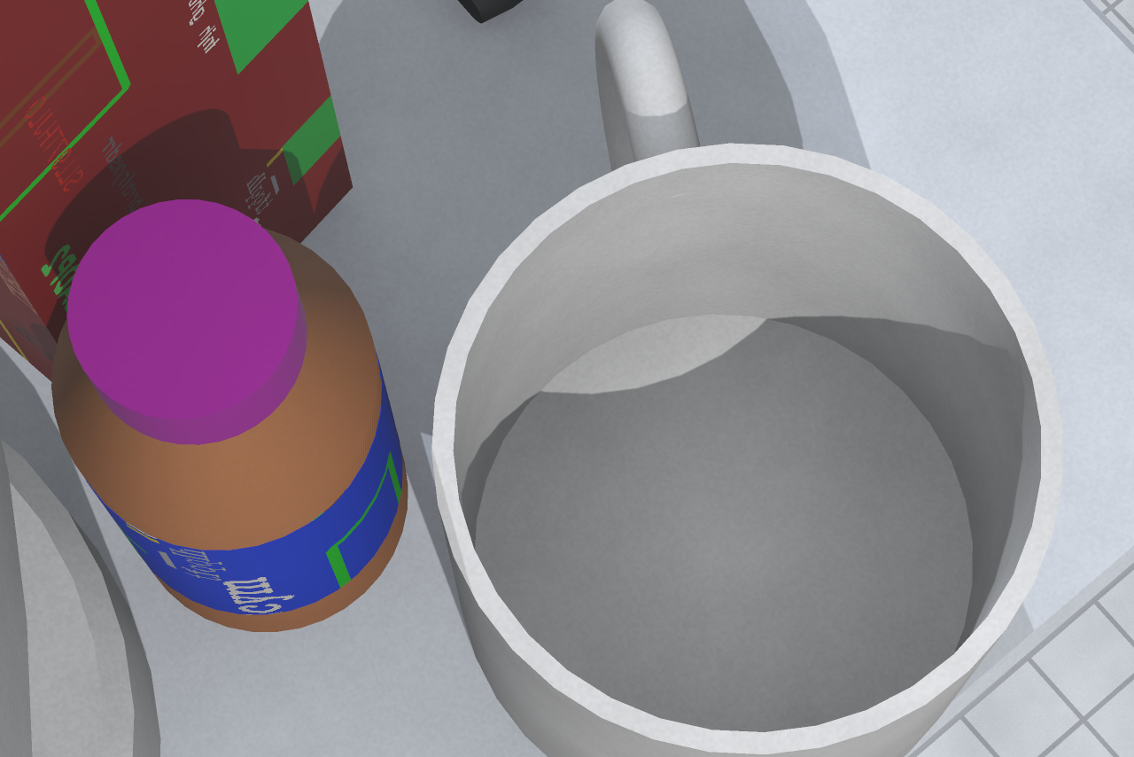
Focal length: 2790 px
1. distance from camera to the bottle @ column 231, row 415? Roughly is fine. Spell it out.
thirty-six centimetres
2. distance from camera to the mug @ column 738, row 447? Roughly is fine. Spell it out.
forty-six centimetres
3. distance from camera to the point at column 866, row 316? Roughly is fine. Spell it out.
forty-four centimetres
